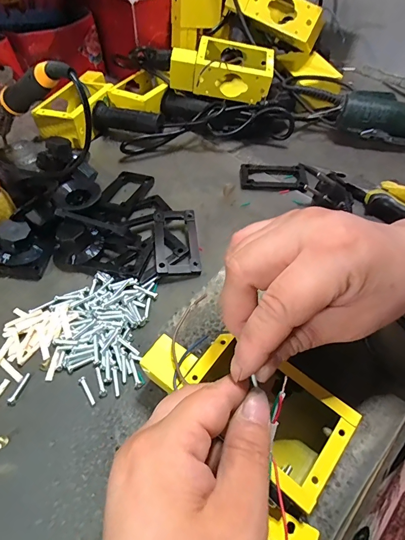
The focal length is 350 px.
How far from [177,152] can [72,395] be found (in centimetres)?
31.6

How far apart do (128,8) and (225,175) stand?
11.08 inches

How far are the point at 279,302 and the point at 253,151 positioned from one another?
0.341 m

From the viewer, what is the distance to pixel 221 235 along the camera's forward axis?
34.9cm

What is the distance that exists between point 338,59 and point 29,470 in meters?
0.690

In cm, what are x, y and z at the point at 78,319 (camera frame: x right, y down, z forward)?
(-10.2, 4.1, 28.9)

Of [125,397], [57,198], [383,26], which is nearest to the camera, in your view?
[125,397]

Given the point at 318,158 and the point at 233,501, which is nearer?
the point at 233,501

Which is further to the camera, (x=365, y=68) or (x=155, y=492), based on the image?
(x=365, y=68)

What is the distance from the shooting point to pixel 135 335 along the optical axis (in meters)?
0.284

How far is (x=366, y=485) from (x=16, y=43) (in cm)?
61.7

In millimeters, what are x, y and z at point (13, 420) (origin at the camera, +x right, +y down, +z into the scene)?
(-134, 107, 248)

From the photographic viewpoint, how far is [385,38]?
54.9cm

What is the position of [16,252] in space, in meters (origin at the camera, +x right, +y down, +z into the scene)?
(-0.173, -0.016, 0.325)

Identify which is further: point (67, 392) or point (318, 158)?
point (318, 158)

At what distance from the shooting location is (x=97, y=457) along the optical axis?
0.233 m

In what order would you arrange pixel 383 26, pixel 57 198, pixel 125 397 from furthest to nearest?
1. pixel 383 26
2. pixel 57 198
3. pixel 125 397

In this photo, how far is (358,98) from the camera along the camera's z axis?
0.436 meters

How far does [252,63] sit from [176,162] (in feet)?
0.601

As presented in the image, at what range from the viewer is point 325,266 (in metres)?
0.153

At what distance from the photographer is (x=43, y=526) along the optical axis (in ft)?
0.695

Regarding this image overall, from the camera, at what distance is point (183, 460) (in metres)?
0.137

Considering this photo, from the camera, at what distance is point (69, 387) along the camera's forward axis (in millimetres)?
261
